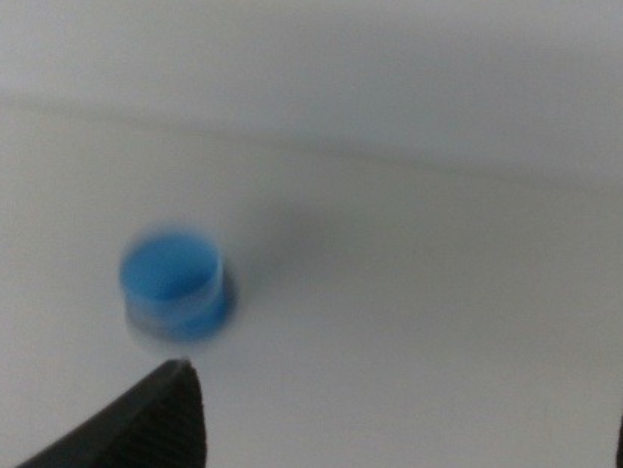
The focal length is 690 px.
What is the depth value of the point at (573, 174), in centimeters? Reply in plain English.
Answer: The distance from the camera to the point at (573, 174) is 61.6 cm.
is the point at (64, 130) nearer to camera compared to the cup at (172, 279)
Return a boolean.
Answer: False
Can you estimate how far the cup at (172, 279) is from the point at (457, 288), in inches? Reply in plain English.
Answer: A string stretched from the point at (457, 288) to the cup at (172, 279) would measure 9.2 in.
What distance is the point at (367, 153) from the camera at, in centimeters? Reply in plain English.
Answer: From where the picture was taken, the point at (367, 153) is about 65.0 cm away.
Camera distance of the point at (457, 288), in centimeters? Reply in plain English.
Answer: The camera sees the point at (457, 288) at a depth of 57.4 cm.
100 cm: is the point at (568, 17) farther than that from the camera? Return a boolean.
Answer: False
